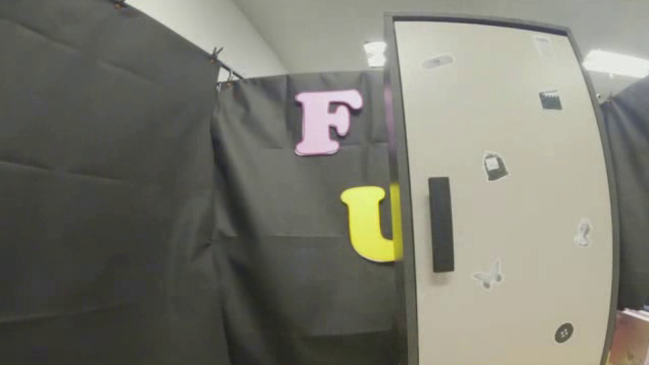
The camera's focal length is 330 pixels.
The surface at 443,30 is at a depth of 0.53 meters.
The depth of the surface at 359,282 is 1.00 meters.
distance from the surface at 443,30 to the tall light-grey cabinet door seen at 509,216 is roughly 0.41 meters
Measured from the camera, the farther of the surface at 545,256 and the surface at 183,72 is the surface at 183,72.
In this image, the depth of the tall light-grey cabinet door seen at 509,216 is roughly 0.44 meters.
